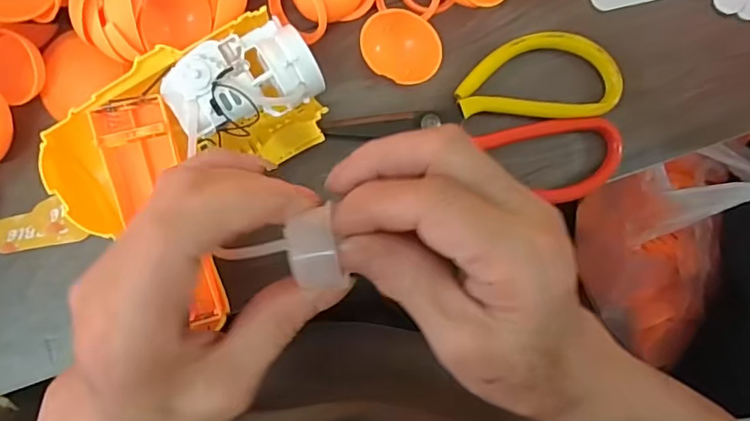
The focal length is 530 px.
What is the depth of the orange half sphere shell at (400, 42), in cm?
28.4
